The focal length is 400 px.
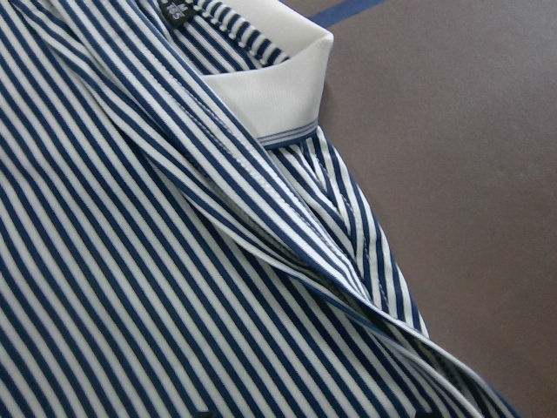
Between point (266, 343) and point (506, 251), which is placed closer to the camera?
point (266, 343)

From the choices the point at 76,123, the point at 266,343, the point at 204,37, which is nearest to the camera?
the point at 266,343

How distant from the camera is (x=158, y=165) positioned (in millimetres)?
167

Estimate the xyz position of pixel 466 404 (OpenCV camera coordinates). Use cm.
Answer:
(7.0, 7.3, 15.0)

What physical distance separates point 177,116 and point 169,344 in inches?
3.66

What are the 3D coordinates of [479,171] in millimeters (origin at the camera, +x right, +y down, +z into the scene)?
(94, -17, 190)

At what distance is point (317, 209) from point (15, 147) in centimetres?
13.2

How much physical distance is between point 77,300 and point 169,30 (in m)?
0.13

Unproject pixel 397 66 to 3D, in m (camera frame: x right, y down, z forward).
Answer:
(0.059, -0.071, 0.203)

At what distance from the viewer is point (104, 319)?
0.16 m

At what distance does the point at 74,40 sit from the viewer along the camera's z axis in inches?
7.23

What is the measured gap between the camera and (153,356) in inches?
6.07

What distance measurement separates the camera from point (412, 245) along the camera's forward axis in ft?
0.59

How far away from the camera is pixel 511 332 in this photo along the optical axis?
17.0cm

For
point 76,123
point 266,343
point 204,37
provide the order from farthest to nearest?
point 204,37 > point 76,123 > point 266,343

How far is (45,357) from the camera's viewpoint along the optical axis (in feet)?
0.50

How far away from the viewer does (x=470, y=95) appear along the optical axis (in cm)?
20.1

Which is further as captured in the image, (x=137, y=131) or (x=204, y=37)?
(x=204, y=37)

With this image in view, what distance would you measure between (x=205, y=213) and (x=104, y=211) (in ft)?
0.14

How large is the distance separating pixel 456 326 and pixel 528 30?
0.16 metres

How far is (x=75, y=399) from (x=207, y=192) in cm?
9.1

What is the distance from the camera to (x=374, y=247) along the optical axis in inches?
6.83

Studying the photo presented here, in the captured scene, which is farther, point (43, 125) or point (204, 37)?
point (204, 37)
